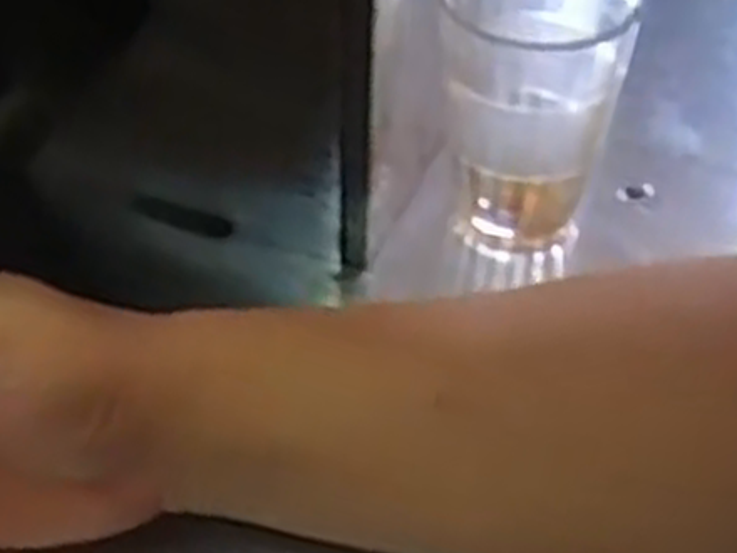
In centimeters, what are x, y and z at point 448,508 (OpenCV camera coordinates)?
(2.1, 6.3, 36.3)

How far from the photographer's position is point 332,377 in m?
0.356

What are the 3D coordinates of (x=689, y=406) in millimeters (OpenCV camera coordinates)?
(83, 33, 347)

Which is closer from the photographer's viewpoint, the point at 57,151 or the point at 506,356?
the point at 506,356

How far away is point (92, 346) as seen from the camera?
342 mm

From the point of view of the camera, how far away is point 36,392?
334 mm

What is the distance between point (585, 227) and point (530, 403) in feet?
0.560

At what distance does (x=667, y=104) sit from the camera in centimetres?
54.0

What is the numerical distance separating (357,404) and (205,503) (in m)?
0.056

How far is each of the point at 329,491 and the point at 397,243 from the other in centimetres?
15.0

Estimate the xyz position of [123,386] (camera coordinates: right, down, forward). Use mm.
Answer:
(-65, 29, 344)

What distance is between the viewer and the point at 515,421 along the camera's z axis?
1.156 ft

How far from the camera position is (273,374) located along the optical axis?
356mm

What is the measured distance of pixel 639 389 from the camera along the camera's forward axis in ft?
1.144

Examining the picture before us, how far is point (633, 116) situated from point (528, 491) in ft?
0.730

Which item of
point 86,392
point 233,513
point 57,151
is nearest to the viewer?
point 86,392

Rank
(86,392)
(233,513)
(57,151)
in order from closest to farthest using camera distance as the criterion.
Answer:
(86,392) < (233,513) < (57,151)

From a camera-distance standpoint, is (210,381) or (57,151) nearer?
(210,381)

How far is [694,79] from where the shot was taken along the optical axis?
0.555 metres

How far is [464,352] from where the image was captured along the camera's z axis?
0.353 metres

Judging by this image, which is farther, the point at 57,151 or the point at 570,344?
the point at 57,151

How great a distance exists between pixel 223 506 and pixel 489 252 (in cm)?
16.7

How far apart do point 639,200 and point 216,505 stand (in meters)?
0.223
